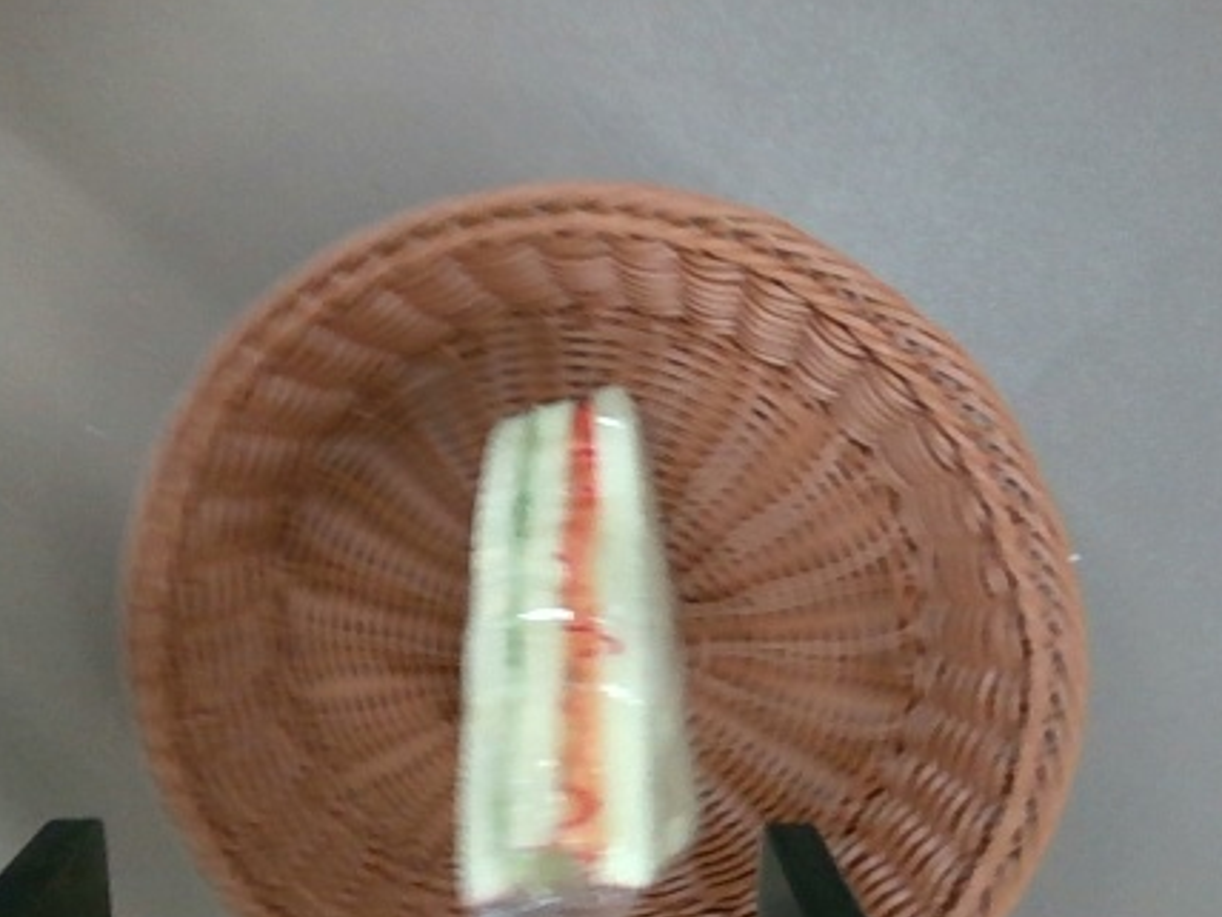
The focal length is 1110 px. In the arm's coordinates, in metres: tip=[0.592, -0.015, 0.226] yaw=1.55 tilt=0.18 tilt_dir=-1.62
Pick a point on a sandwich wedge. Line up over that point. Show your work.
Sandwich wedge: at (575, 655)
Spot straight below the gripper: (565, 597)
Gap right in the image ~ 0.003 m
Gap up in the image ~ -0.013 m
Image right, in the arm's axes = (cos(yaw), sin(yaw)) = (cos(1.55), sin(1.55)) = (0.021, 1.000)
Image up, in the arm's axes = (-sin(yaw), cos(yaw)) = (-1.000, 0.021)
Move = gap right * image right + gap up * image up = 0.003 * (0.021, 1.000) + (-0.013) * (-1.000, 0.021) = (0.013, 0.003) m
Goal = tip + move = (0.592, -0.015) + (0.013, 0.003) = (0.605, -0.012) m
Length of the move = sqrt(0.013**2 + 0.003**2) = 0.013 m
Lined up already (within 0.02 m)? 0.013 < 0.02, so yes
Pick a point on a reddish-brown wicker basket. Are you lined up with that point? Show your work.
Reddish-brown wicker basket: at (903, 558)
Spot straight below the gripper: (565, 597)
Gap right in the image ~ 0.099 m
Gap up in the image ~ -0.004 m
Image right, in the arm's axes = (cos(yaw), sin(yaw)) = (cos(1.55), sin(1.55)) = (0.021, 1.000)
Image up, in the arm's axes = (-sin(yaw), cos(yaw)) = (-1.000, 0.021)
Move = gap right * image right + gap up * image up = 0.099 * (0.021, 1.000) + (-0.004) * (-1.000, 0.021) = (0.006, 0.099) m
Goal = tip + move = (0.592, -0.015) + (0.006, 0.099) = (0.598, 0.084) m
Length of the move = sqrt(0.006**2 + 0.099**2) = 0.099 m
Lined up (within 0.02 m)? 0.099 >= 0.02, so no
